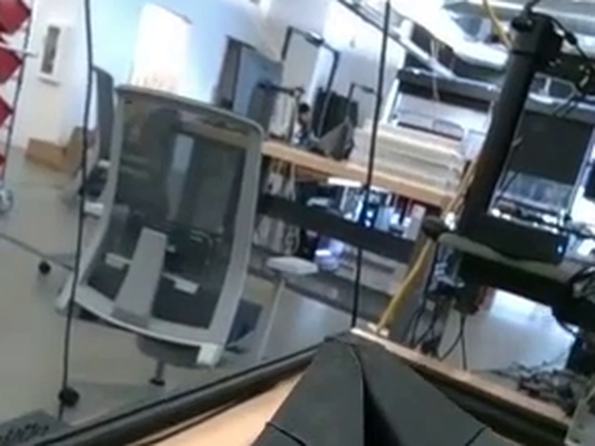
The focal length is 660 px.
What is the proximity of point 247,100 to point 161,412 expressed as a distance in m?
4.311

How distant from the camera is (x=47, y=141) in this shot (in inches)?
175.50

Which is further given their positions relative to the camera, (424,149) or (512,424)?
(424,149)

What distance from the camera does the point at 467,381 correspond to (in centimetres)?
80.7

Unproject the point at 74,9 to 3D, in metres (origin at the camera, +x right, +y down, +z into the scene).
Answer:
(-1.478, -1.411, 4.462)

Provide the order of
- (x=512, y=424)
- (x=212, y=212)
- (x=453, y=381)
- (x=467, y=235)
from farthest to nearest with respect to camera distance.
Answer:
(x=212, y=212) > (x=467, y=235) > (x=453, y=381) > (x=512, y=424)

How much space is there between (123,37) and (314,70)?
54.65 inches

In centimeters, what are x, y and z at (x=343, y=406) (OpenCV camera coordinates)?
(0.6, 2.3, 8.0)

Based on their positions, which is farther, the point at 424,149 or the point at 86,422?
the point at 424,149

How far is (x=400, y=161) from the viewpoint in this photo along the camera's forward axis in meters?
2.991

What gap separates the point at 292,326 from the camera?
3.198 m

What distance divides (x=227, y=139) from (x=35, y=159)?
10.010 feet

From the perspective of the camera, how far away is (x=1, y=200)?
163.07 inches

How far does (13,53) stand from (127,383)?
223.6cm

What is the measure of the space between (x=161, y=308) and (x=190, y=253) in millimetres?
174

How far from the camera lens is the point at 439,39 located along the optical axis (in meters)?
4.753

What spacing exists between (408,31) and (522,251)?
13.131ft

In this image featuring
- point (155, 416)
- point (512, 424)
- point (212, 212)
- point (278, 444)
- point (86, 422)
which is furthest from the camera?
point (212, 212)

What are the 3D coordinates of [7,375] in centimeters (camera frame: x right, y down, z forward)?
(-106.4, 56.1, 238.4)

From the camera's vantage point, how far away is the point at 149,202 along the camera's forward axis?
1883 mm

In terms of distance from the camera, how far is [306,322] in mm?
3326

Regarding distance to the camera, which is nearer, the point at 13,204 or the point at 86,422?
the point at 86,422

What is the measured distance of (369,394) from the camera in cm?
8.4
